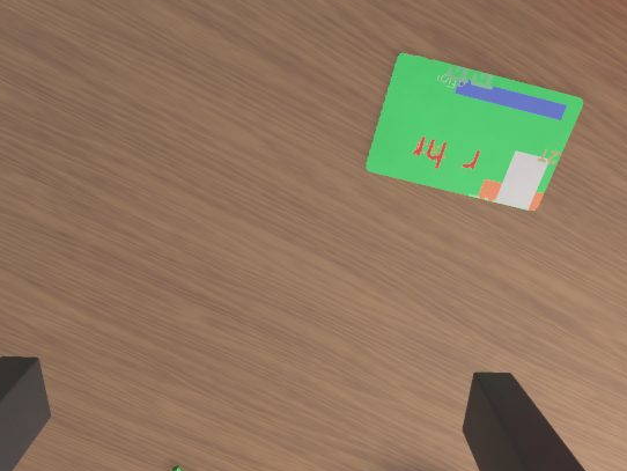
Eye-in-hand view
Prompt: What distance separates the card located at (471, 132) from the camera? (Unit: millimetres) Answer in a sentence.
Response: From the lens, the card located at (471, 132) is about 209 mm away.

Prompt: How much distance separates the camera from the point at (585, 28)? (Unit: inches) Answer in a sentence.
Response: Measured from the camera, the point at (585, 28) is 7.7 in away.

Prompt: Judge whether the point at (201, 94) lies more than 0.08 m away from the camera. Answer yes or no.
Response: Yes.

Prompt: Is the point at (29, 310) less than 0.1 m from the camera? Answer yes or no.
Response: No.

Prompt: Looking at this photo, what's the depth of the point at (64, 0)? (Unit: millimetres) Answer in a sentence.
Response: The distance between the lens and the point at (64, 0) is 188 mm.

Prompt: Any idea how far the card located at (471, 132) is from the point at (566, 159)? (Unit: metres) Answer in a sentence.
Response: Measured point to point, the card located at (471, 132) and the point at (566, 159) are 0.047 m apart.

